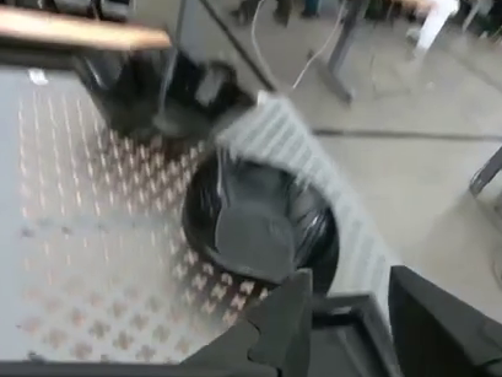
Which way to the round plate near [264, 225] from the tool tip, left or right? I'd say left.
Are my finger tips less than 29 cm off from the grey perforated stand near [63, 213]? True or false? True.
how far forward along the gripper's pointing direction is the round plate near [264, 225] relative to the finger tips It's 11 cm.
